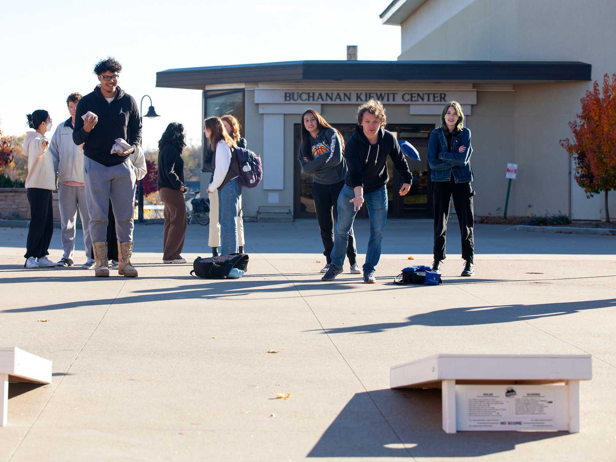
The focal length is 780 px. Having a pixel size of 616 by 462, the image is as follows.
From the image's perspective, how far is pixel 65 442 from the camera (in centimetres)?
329

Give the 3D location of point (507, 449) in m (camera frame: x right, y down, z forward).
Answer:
(0.85, 0.93, 3.32)

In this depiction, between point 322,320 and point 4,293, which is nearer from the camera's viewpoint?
point 322,320

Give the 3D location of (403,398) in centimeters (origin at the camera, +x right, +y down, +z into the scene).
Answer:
(50, 87, 403)

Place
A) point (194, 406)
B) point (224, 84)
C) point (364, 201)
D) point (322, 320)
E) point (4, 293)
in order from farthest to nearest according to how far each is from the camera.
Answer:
point (224, 84)
point (364, 201)
point (4, 293)
point (322, 320)
point (194, 406)

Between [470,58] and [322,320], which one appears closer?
[322,320]

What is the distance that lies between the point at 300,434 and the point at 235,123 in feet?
21.7

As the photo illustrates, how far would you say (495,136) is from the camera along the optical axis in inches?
910

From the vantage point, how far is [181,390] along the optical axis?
4.08 metres

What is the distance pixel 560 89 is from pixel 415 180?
191 inches

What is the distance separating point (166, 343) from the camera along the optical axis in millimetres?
5227

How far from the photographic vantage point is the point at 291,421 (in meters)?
3.62

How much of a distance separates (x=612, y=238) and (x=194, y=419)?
47.4 ft

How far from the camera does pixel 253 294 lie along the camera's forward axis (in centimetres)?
752

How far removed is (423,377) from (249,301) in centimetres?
365

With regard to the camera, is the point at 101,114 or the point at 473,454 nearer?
the point at 473,454

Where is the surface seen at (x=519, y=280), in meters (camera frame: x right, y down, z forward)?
(2.41, 0.57, 8.84)

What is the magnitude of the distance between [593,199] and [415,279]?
14916mm

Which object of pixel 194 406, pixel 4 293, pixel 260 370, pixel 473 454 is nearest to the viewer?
pixel 473 454

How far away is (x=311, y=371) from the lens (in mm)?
4543

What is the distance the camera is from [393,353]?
5.02 meters

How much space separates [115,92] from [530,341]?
5.34 metres

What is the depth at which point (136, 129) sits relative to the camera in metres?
8.73
